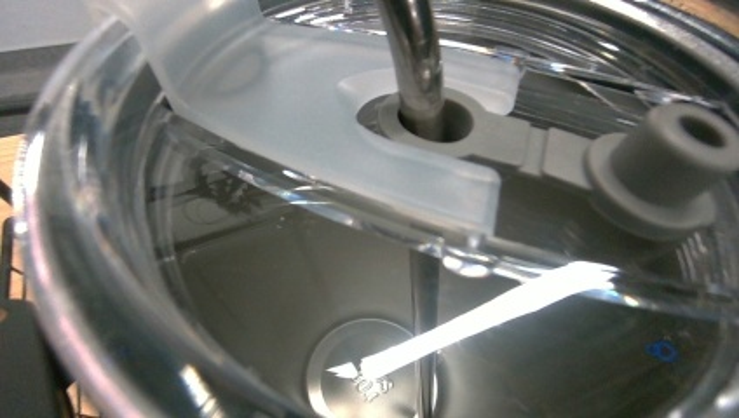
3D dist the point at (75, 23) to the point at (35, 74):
23 centimetres.
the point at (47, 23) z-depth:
129 centimetres.
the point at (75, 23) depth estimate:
132 centimetres.
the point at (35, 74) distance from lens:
133 centimetres.
